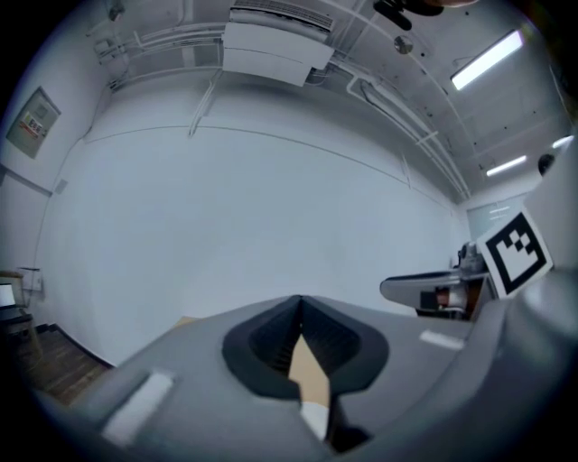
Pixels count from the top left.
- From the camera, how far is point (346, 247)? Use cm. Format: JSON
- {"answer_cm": 95.3}
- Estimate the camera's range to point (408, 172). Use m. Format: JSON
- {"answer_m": 1.479}
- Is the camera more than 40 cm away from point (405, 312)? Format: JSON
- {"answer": true}
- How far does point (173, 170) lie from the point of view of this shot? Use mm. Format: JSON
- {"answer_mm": 668}
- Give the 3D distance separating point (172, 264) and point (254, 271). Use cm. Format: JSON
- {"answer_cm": 47.1}
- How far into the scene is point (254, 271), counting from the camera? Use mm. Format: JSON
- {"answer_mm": 739}
